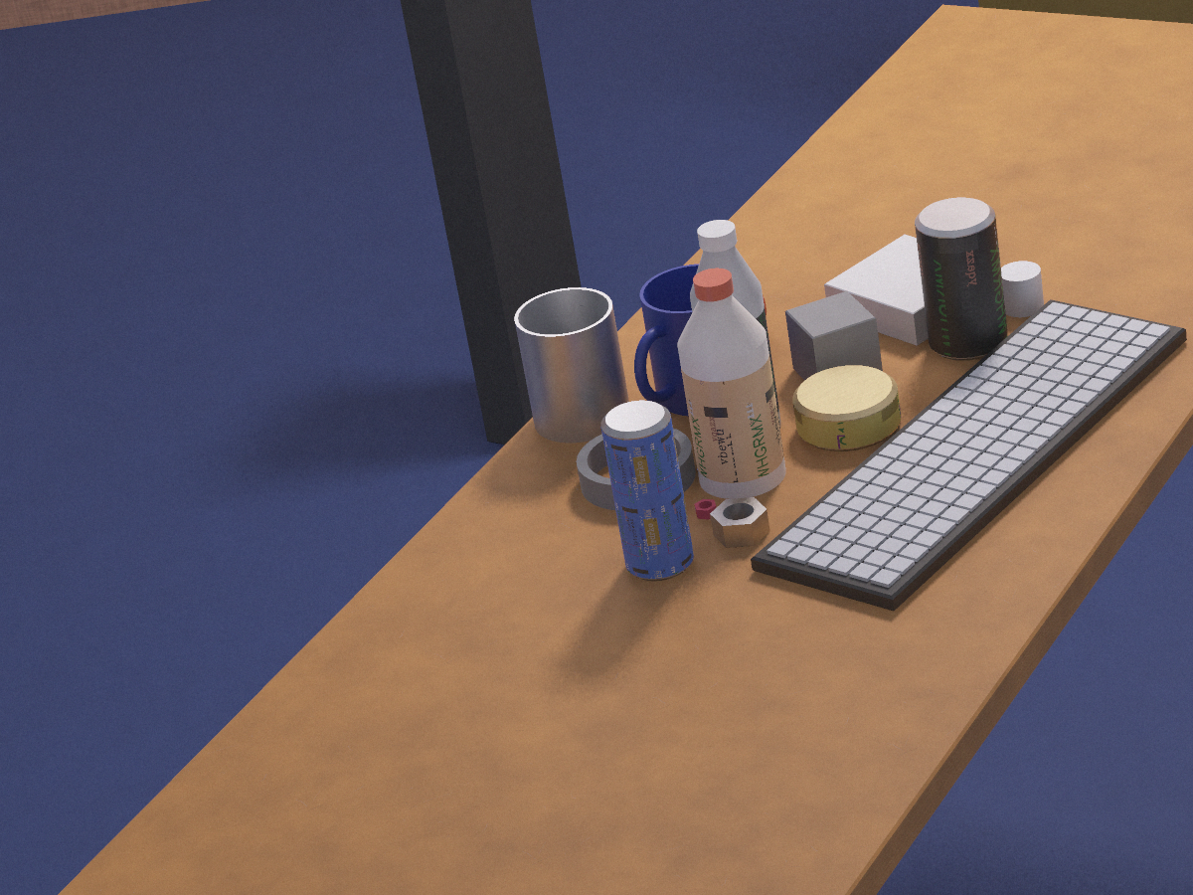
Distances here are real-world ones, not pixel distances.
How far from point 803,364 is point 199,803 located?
673 mm

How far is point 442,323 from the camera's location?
4.751 m

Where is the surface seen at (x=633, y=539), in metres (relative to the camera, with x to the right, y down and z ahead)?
(0.028, 0.070, 2.522)

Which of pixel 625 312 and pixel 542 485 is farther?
pixel 625 312

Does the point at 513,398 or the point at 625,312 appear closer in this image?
the point at 513,398

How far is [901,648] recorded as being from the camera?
7.916 feet

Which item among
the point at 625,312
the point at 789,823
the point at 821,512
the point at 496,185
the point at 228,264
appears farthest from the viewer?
the point at 228,264

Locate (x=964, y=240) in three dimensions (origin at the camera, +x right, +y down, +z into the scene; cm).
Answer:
(29.9, -16.8, 269.5)

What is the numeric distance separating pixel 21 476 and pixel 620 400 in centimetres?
198.7

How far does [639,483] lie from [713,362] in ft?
0.427

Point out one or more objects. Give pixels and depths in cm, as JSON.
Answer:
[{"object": "bottle", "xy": [730, 393], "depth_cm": 257.5}]

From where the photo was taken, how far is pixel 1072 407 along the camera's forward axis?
2.633m

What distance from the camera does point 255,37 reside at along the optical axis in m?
5.770

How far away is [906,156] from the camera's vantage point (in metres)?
3.099

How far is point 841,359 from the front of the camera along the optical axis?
273.1 centimetres

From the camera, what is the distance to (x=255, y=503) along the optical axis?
4396 millimetres

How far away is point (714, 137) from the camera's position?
5.141m

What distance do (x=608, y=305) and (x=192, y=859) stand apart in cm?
64.1
